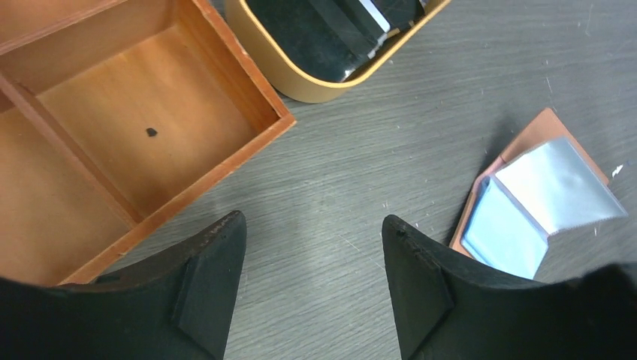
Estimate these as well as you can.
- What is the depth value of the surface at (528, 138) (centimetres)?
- Somewhere near 27.6cm.
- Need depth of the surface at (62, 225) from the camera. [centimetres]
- Looks like 16.0cm.
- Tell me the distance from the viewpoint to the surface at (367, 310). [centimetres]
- The camera is 23.1cm from the surface at (367, 310).
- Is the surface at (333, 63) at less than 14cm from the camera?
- No
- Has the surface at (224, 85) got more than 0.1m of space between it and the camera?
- Yes
